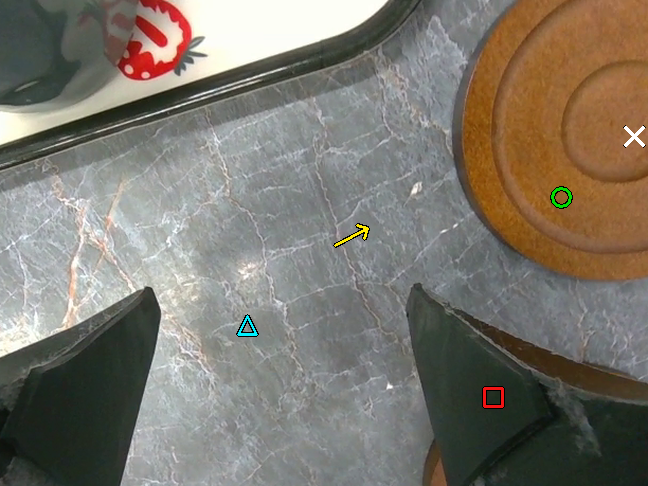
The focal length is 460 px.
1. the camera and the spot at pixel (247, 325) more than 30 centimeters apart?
Nope.
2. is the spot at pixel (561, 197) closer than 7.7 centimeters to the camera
Nope.
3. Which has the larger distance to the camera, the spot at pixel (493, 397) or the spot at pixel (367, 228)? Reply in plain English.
That's the spot at pixel (367, 228).
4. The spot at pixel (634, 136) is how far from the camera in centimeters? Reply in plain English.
About 16.6 centimeters.
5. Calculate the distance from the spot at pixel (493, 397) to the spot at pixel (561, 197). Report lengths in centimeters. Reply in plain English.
Somewhere around 10.2 centimeters.
